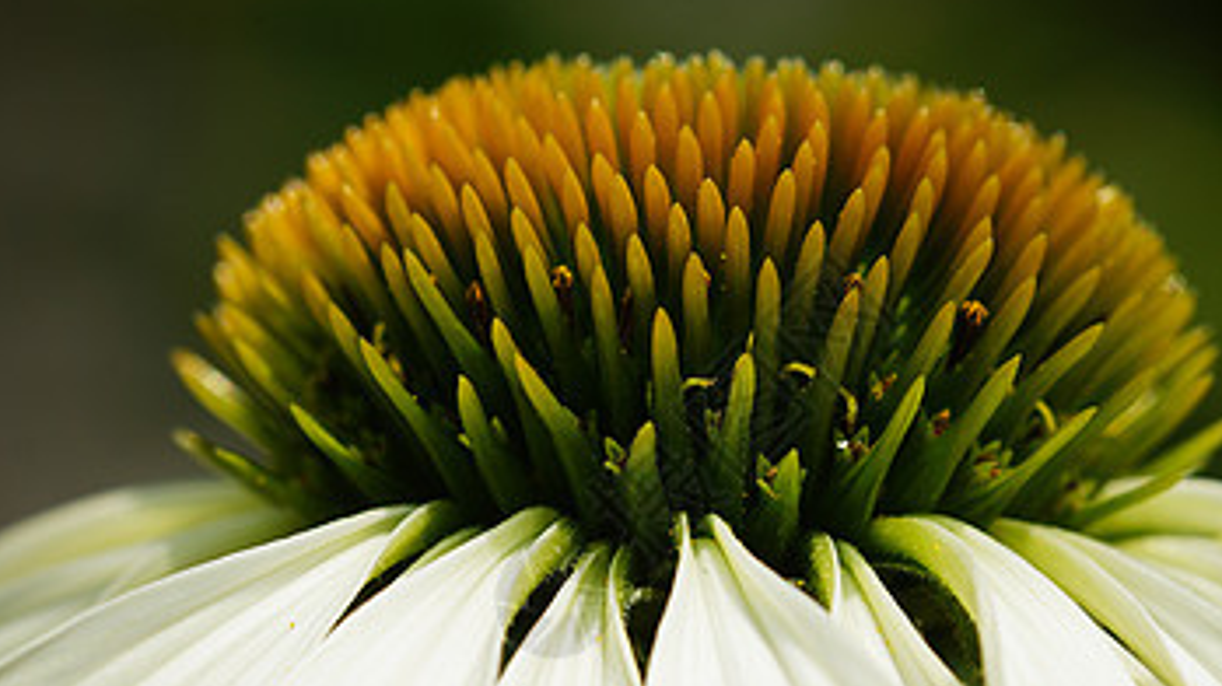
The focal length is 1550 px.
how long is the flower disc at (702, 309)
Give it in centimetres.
3
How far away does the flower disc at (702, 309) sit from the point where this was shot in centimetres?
4
